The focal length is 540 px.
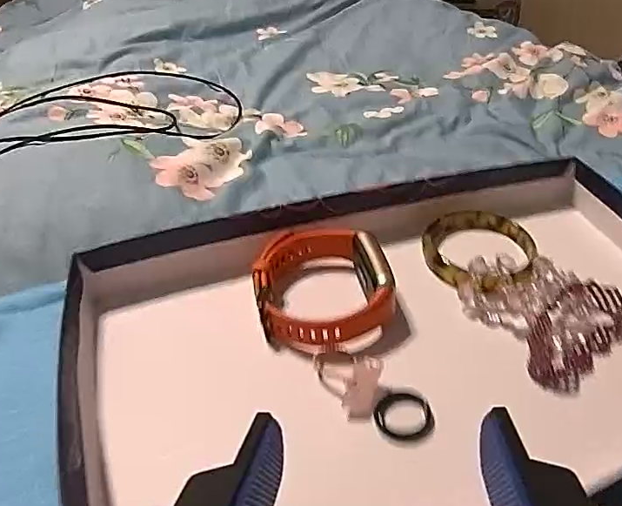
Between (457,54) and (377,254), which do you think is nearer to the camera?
(377,254)

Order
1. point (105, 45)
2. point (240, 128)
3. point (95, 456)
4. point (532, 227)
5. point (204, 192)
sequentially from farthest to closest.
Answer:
1. point (105, 45)
2. point (240, 128)
3. point (204, 192)
4. point (532, 227)
5. point (95, 456)

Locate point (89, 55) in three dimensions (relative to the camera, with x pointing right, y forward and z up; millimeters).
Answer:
(-382, 811, 334)

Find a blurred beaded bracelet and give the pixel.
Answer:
[570, 333]

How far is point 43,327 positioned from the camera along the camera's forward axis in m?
0.25

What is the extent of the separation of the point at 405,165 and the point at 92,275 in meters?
0.36

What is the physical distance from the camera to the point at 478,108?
69.3 cm

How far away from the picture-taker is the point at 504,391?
20.5cm

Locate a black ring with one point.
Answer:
[406, 416]

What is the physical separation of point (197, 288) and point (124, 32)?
835mm

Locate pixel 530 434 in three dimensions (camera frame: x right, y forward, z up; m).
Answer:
(0.084, 0.187, -0.070)

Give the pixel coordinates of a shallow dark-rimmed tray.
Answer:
(70,351)

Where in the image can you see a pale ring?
[352, 386]

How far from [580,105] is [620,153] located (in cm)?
13.2

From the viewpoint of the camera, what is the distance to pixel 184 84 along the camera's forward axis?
31.40 inches

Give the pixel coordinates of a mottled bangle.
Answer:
[478,246]

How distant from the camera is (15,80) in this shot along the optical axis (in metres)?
0.72

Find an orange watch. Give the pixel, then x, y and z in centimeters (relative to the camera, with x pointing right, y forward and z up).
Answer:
(326, 290), at (0.8, 26.0, -1.8)

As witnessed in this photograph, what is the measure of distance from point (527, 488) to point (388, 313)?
0.15 m

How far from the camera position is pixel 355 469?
0.18 meters

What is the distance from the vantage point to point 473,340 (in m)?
0.23

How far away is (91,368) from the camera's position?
0.22 meters

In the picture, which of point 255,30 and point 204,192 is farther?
point 255,30
